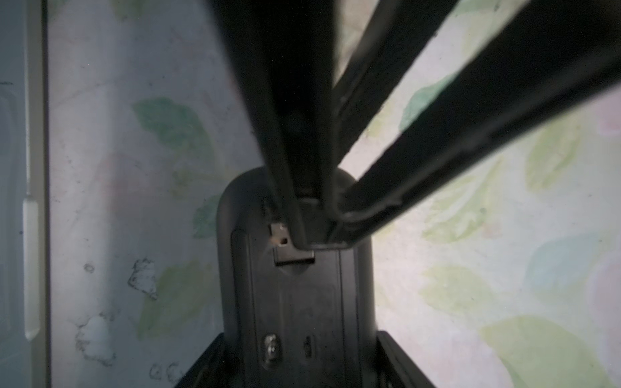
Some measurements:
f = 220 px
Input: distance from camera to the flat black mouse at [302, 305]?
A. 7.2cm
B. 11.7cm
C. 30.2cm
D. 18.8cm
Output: A
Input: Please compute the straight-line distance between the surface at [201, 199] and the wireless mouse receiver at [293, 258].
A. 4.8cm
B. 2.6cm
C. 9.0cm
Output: A
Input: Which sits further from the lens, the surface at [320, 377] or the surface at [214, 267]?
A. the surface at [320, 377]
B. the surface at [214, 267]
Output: B
